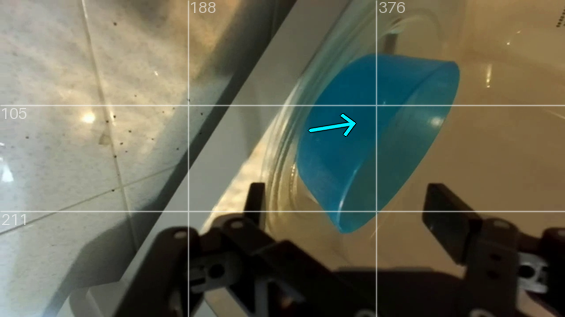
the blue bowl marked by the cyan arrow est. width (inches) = 3.7
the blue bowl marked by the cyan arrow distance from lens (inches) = 6.4
